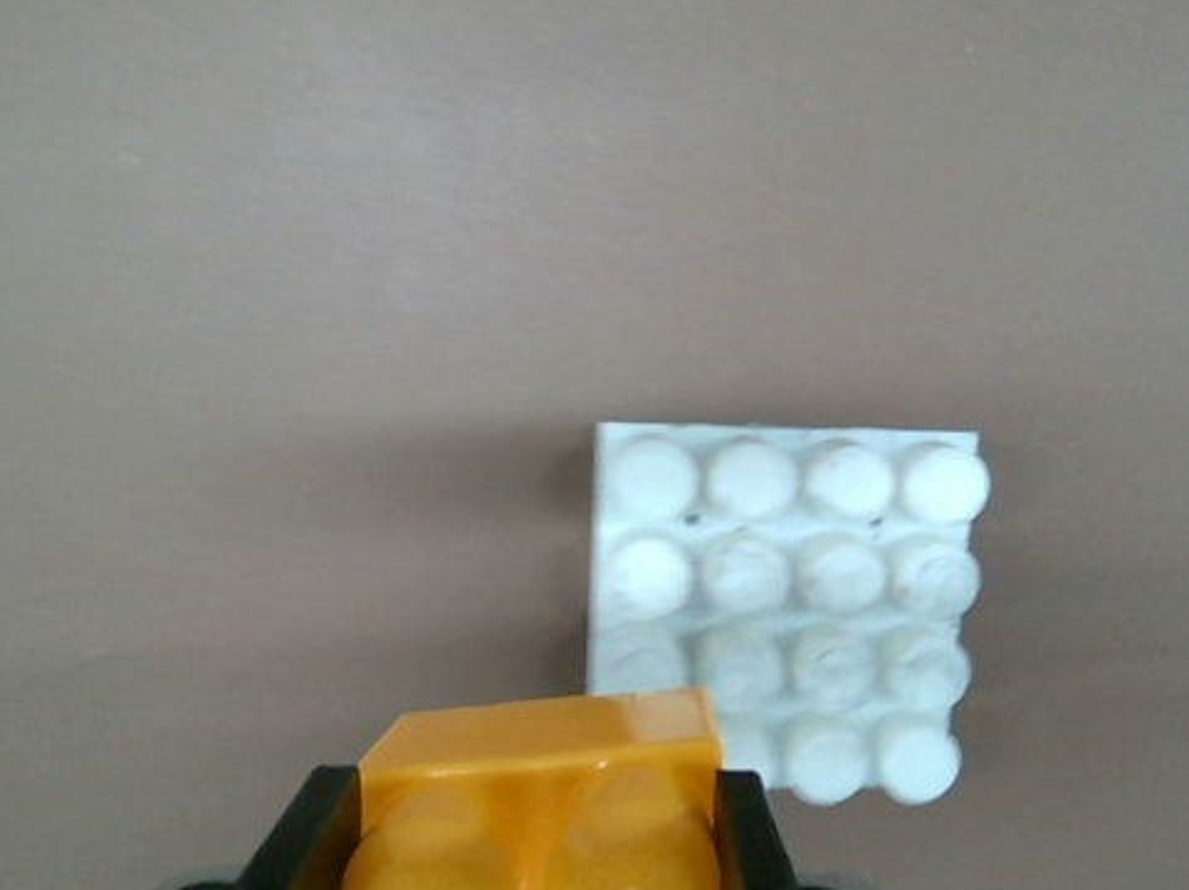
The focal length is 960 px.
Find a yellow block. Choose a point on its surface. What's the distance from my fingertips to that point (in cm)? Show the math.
Where the fingertips would meet: pixel (536, 815), depth ≈ 16.4 cm
Yellow block: pixel (547, 819), depth ≈ 15.2 cm
Forward = object depth − fingertip depth = 15.2 − 16.4 = -1.2 cm
Right of the fingertips ≈ 0.3 cm
Down from the fingertips ≈ -0.4 cm
Total distance = √(forward² + right² + down²) = √((-1.2)² + 0.3² + (-0.4)²) = 1.3 cm
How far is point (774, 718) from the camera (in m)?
0.327
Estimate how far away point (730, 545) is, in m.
0.310
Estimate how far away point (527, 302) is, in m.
0.307
